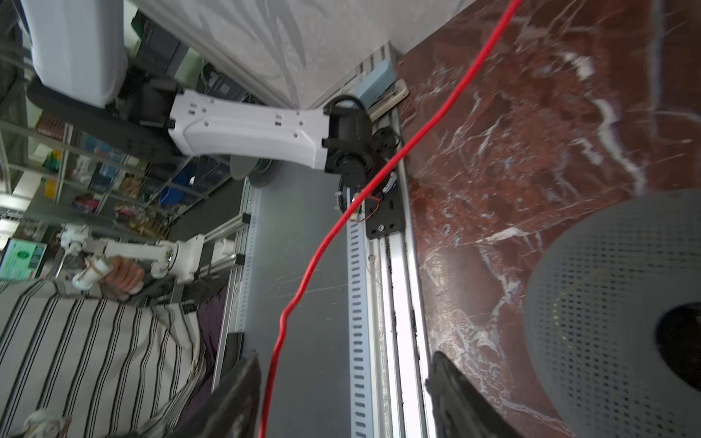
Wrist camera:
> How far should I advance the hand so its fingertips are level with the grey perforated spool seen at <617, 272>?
about 3.4 in
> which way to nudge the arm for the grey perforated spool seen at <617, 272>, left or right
right
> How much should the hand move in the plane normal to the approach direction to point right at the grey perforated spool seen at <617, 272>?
right by 8.3 in; down by 1.1 in
